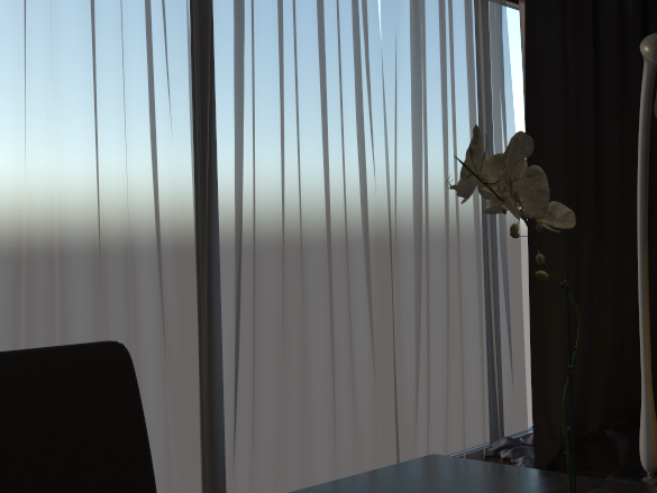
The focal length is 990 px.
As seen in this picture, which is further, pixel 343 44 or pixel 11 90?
pixel 343 44

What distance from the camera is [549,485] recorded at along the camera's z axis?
1328 mm

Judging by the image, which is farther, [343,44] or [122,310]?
[343,44]

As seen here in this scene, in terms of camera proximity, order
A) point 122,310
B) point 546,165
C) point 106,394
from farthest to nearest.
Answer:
point 546,165, point 122,310, point 106,394

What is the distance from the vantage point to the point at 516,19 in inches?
216

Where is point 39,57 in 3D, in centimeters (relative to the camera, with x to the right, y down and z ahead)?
(-91, -60, 331)

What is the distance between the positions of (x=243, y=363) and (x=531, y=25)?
2.28 meters

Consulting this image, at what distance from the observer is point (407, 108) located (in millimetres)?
4639

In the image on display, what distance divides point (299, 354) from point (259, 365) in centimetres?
18

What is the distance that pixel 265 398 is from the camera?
3.97 m

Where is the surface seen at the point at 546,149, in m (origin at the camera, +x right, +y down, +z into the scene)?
(1.10, -0.49, 4.89)

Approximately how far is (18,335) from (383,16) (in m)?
2.23

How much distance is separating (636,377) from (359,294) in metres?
2.20

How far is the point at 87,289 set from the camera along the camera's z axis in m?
3.39

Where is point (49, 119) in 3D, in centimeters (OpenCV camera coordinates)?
(-87, -41, 331)

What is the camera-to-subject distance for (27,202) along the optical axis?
130 inches

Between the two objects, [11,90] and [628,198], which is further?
[628,198]

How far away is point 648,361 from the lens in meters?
4.25

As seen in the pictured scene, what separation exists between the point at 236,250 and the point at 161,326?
42 centimetres

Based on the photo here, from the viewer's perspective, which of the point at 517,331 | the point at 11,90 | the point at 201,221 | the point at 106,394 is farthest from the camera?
the point at 517,331

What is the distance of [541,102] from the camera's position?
4.90 m

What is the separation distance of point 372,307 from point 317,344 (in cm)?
33

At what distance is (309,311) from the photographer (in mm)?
4186
